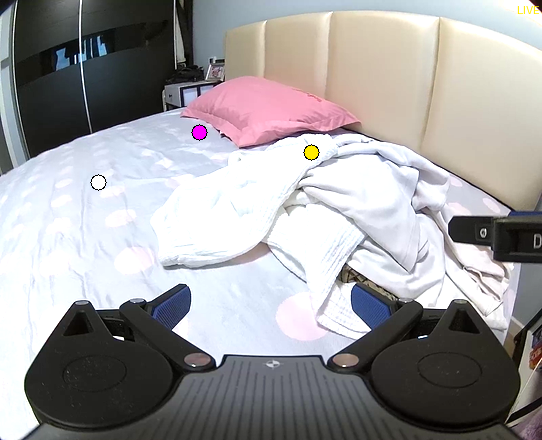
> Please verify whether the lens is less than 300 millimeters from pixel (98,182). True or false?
False.
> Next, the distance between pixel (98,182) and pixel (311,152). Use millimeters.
595 millimeters.
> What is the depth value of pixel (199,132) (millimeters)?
930 millimeters.
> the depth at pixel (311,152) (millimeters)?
398 millimeters.
